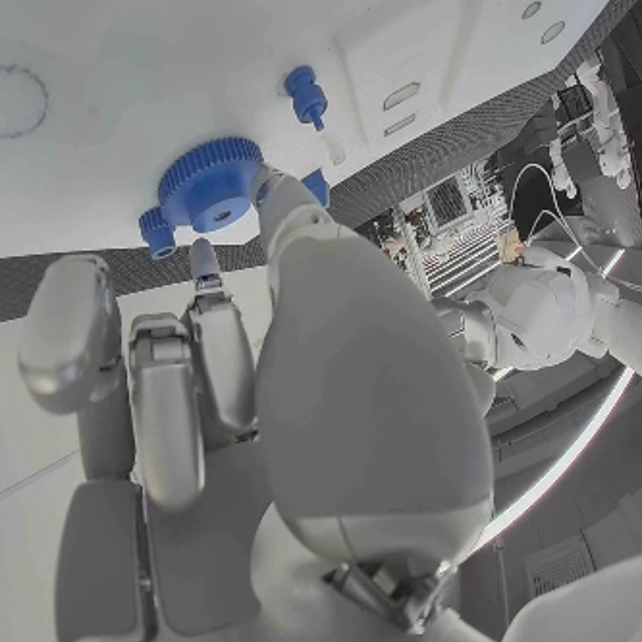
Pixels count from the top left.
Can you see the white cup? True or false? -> False
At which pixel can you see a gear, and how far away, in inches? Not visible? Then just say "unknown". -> x=211, y=182, 4.2 inches
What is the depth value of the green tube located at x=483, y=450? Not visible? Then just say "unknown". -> unknown
